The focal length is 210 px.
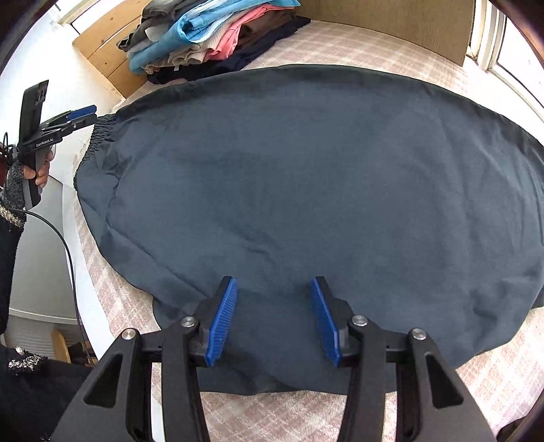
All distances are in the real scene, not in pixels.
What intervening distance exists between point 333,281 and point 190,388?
0.094 m

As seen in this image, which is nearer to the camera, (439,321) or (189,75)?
(439,321)

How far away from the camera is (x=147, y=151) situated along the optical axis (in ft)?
0.606

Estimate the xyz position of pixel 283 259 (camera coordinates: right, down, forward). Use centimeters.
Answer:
(0.6, 1.9, 12.5)

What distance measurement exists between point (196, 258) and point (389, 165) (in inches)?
5.93

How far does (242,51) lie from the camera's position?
0.210 meters

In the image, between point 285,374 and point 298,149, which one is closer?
point 285,374

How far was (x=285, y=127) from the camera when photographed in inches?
6.20

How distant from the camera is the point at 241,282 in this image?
126 millimetres

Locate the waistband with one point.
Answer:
(97, 136)

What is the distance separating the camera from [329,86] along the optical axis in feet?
0.539

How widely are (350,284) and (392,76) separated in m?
0.217

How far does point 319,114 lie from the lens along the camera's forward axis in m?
0.156

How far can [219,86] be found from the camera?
0.192 m

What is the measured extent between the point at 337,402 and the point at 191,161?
0.702ft

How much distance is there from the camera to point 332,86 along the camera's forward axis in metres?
0.164

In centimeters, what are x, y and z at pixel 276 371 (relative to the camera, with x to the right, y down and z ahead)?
(0.2, 8.6, 10.4)

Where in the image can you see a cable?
(70,260)

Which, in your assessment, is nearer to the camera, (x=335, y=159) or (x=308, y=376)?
(x=308, y=376)
